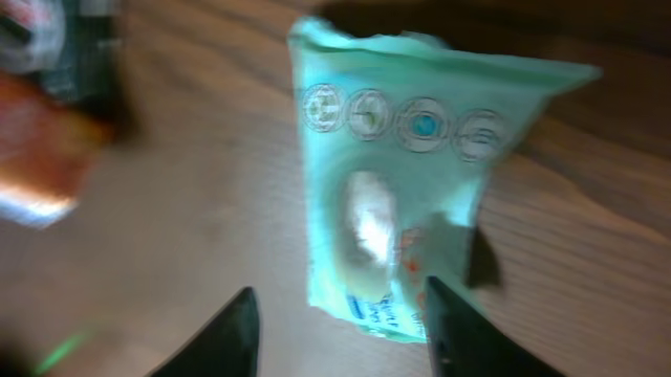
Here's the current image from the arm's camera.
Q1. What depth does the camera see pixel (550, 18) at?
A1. It's roughly 9.7 centimetres from the lens.

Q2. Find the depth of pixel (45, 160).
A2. Estimated at 14.3 centimetres.

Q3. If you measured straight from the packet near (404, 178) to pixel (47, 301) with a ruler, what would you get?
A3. My estimate is 32.4 centimetres.

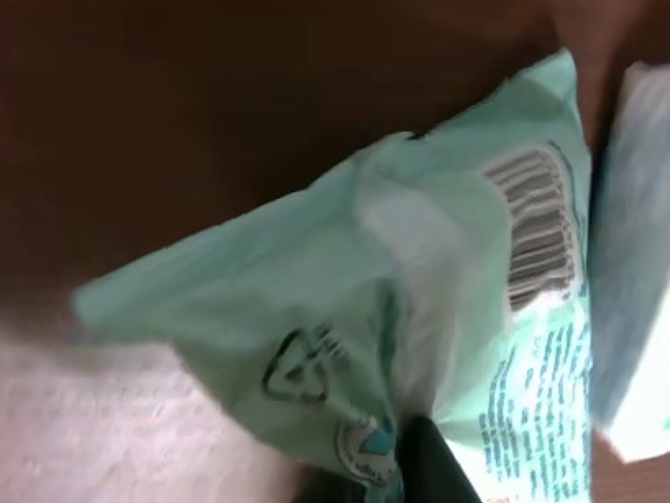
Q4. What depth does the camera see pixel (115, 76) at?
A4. It's roughly 8.0 centimetres from the lens.

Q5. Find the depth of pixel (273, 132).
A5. Estimated at 8.8 centimetres.

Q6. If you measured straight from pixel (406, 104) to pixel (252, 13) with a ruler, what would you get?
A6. My estimate is 2.9 centimetres.

